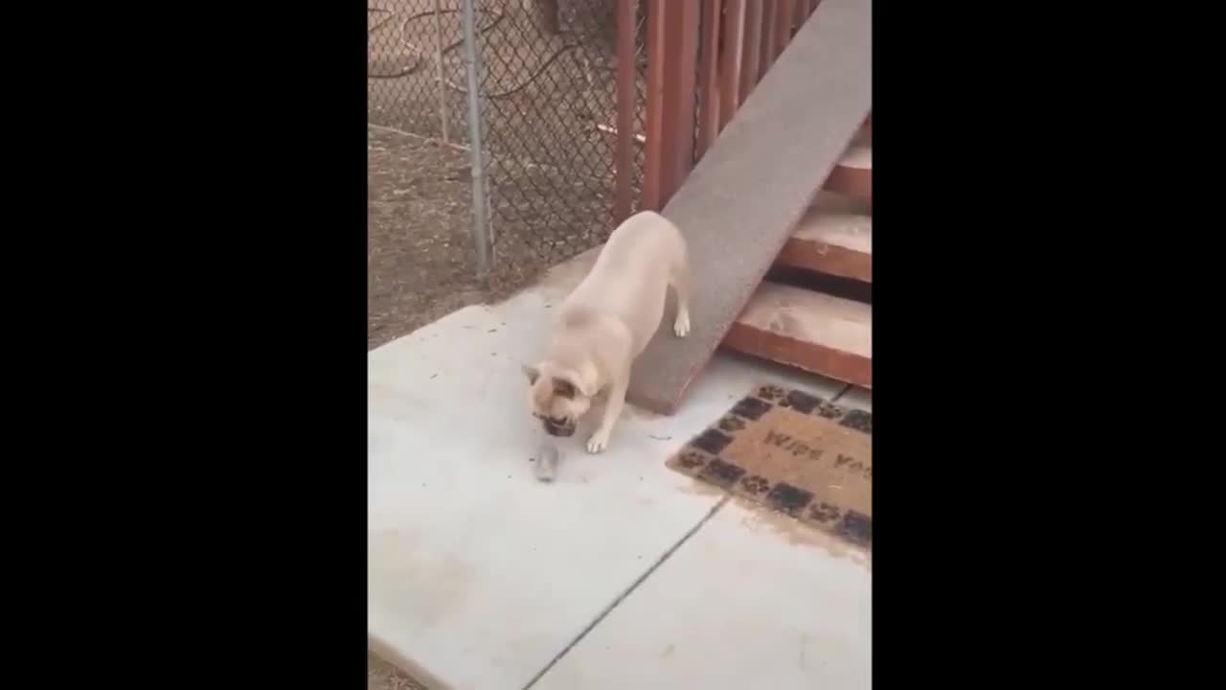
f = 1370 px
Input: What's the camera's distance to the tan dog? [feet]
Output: 10 feet
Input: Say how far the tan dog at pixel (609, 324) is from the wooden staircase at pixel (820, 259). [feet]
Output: 2 feet
